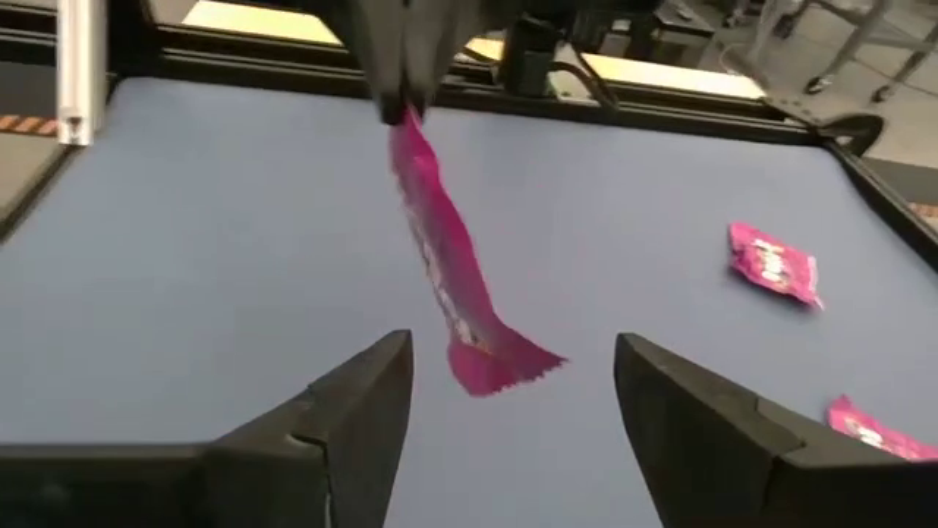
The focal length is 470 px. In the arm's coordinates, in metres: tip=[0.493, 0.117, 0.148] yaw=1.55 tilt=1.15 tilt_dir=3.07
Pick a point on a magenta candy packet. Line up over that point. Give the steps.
Magenta candy packet: pixel (847, 420)
Spot straight below the gripper: (519, 345)
Gap right in the image ≈ 0.248 m
Gap up in the image ≈ 0.079 m (measured parallel to the ground, though from here the point appears below the landing spot)
Image right, in the arm's axes = (cos(yaw), sin(yaw)) = (cos(1.55), sin(1.55)) = (0.021, 1.000)
Image up, in the arm's axes = (-sin(yaw), cos(yaw)) = (-1.000, 0.021)
Move = gap right × image right + gap up × image up = 0.248 × (0.021, 1.000) + 0.079 × (-1.000, 0.021) = (-0.074, 0.250) m
Target = tip + move = (0.493, 0.117) + (-0.074, 0.250) = (0.419, 0.367) m
Length of the move = √((-0.074)² + 0.250²) = 0.261 m
Lined up before moving (within 0.02 m)? 0.261 ≥ 0.02, so no
